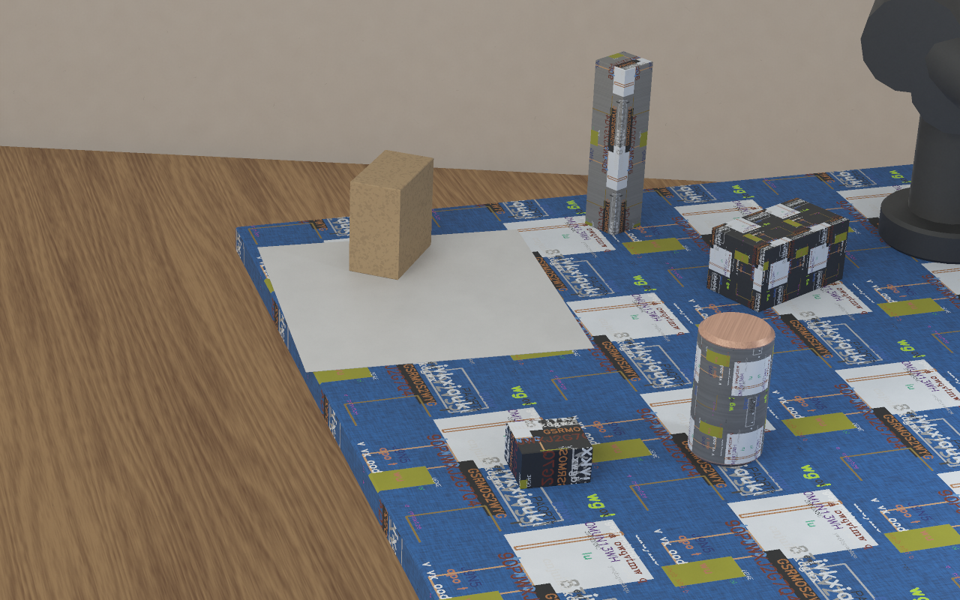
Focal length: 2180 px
Taking depth into account, point (826, 227) and the box near (618, 142) are 0.24 m apart.
The can near (730, 388) lies at a distance from point (725, 331) of about 0.05 m.
Of the box near (618, 142) and the can near (730, 388), the more remote from the camera is the box.
